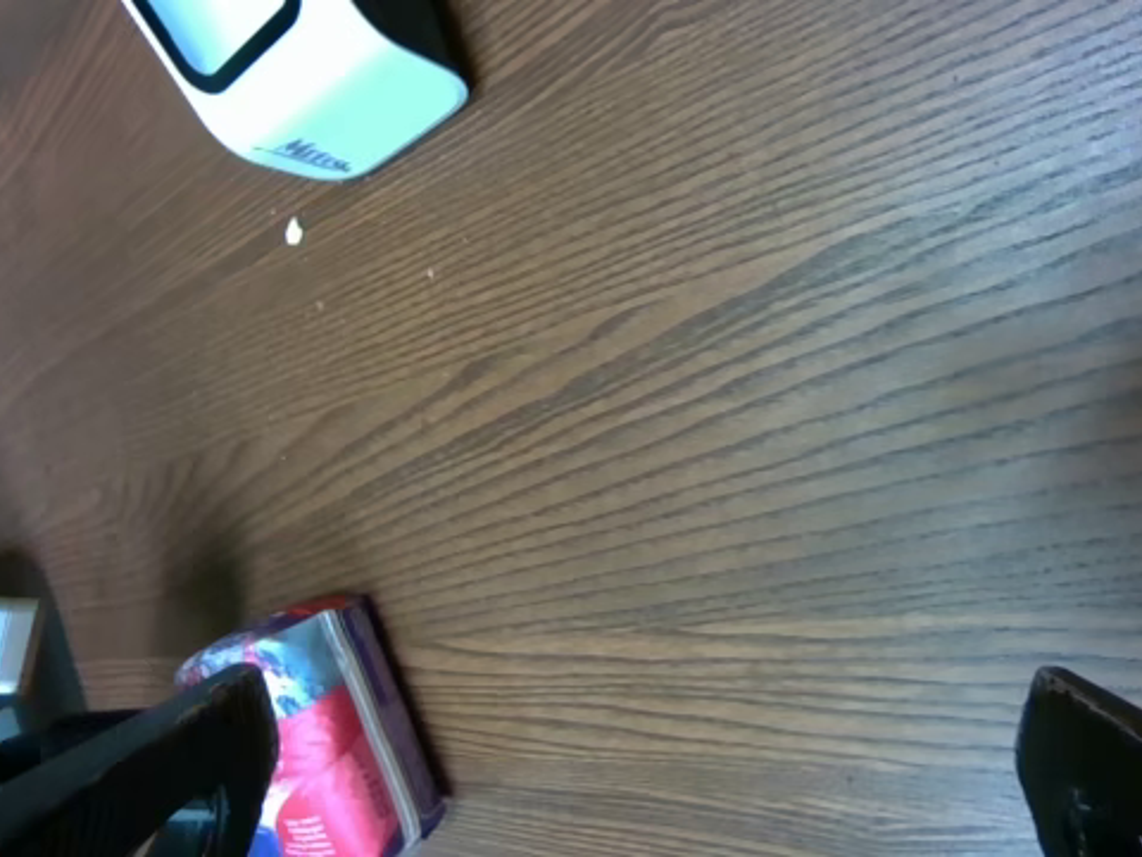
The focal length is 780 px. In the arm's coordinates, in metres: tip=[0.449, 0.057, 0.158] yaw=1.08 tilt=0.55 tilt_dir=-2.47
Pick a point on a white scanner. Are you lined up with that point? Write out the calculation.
White scanner: at (319, 82)
Spot straight below the gripper: (912, 438)
Gap right in the image ≈ -0.191 m
Gap up in the image ≈ 0.112 m
Image right, in the arm's axes = (cos(yaw), sin(yaw)) = (cos(1.08), sin(1.08)) = (0.471, 0.882)
Image up, in the arm's axes = (-sin(yaw), cos(yaw)) = (-0.882, 0.471)
Move = gap right × image right + gap up × image up = -0.191 × (0.471, 0.882) + 0.112 × (-0.882, 0.471) = (-0.189, -0.116) m
Goal = tip + move = (0.449, 0.057) + (-0.189, -0.116) = (0.260, -0.059) m
Distance to move = √((-0.189)² + (-0.116)²) = 0.222 m
Lined up (within 0.02 m)? 0.222 ≥ 0.02, so no
